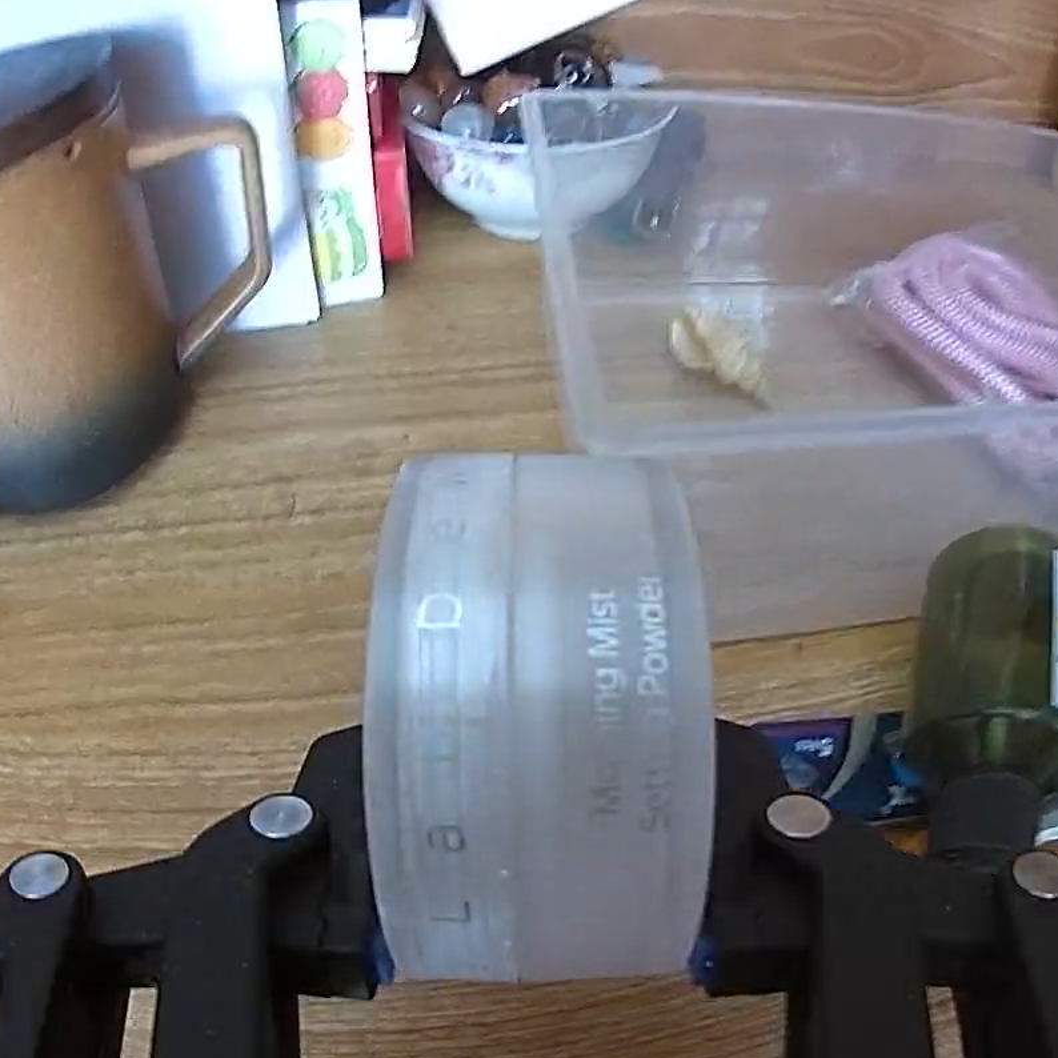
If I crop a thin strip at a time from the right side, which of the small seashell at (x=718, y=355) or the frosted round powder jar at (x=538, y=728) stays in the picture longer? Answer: the frosted round powder jar
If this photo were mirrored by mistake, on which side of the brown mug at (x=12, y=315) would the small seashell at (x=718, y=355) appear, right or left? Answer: left
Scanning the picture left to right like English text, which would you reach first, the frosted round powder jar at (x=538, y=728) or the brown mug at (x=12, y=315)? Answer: the brown mug
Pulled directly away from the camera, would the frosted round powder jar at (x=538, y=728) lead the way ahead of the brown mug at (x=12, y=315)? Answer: no
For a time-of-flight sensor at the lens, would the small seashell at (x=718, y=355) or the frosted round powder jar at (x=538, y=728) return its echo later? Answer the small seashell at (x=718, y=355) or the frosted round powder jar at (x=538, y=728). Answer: the small seashell
